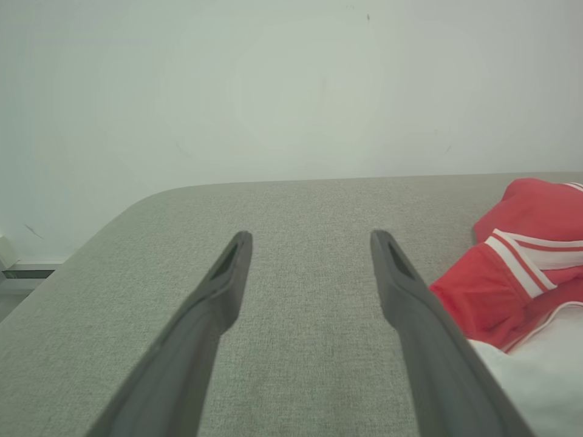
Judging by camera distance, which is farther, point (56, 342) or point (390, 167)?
point (390, 167)

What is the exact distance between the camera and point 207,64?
1.955 ft

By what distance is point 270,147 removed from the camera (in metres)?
0.660

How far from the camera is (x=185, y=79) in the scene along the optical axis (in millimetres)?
610

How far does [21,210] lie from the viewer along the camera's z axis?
77.1cm

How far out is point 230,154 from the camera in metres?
0.671

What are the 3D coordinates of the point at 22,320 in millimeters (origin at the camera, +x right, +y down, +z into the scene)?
(-265, 101, 290)

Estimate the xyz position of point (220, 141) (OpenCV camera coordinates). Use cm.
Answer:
(-15.5, -16.8, 66.1)

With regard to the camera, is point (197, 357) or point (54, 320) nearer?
point (197, 357)

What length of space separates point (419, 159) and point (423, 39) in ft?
0.763

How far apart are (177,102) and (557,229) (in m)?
0.657

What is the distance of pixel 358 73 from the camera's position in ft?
1.913

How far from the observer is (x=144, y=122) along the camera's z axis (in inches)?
25.69

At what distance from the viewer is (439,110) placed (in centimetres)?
60.2

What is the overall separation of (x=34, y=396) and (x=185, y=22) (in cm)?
61.0

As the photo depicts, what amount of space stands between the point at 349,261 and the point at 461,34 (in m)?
0.529

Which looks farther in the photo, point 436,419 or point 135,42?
point 135,42

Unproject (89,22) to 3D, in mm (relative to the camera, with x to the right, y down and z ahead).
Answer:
(-383, -373, 576)

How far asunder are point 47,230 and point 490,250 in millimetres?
986

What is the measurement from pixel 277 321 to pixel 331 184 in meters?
0.274

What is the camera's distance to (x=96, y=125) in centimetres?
66.2

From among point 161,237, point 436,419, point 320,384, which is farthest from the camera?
point 161,237

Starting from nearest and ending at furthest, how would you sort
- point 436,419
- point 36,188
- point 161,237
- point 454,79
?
point 436,419 → point 161,237 → point 454,79 → point 36,188
